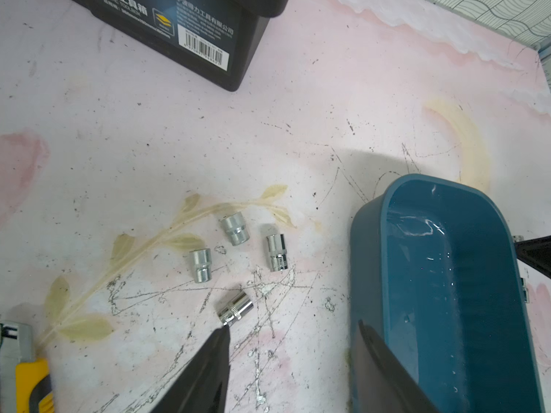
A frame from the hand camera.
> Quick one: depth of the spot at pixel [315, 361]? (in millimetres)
It's 215mm away.
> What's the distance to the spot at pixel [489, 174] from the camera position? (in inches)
Roughly 13.8in from the viewpoint.
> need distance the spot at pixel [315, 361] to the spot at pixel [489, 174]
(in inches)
14.3in or so.
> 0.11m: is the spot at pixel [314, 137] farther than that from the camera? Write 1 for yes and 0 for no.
1
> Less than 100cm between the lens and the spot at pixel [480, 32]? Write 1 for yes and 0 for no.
1
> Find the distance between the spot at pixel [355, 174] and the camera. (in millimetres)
It's roughly 274mm from the lens.
